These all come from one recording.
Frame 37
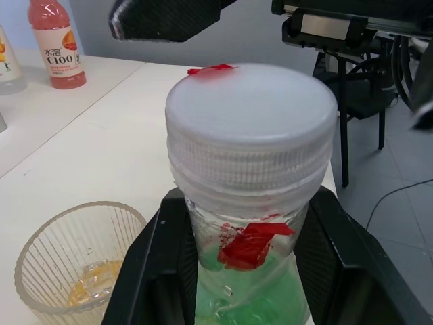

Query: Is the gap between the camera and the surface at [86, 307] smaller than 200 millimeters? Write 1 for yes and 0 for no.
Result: 1
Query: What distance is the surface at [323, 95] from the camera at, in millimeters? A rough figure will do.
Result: about 61 millimeters
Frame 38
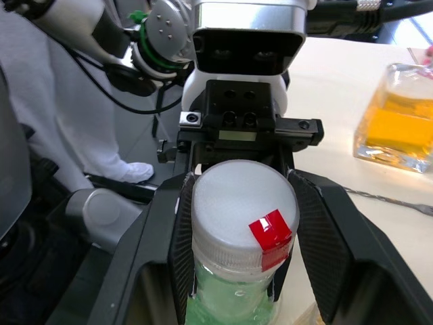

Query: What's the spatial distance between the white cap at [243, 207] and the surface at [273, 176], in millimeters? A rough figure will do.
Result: about 17 millimeters
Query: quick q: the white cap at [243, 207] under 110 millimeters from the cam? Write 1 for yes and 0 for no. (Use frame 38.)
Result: 1
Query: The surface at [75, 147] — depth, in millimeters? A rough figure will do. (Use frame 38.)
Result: about 890 millimeters
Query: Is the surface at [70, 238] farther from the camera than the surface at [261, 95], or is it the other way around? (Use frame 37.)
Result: the surface at [70, 238]
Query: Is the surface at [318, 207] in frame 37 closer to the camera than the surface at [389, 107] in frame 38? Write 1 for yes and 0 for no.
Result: 1
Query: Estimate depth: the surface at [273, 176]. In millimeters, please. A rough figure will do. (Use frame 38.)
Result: about 93 millimeters
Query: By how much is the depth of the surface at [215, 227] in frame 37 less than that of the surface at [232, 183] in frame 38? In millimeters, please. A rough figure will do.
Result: 30 millimeters
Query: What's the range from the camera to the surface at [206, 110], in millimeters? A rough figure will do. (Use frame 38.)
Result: about 125 millimeters
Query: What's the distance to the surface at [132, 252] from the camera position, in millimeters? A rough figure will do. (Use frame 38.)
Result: about 60 millimeters
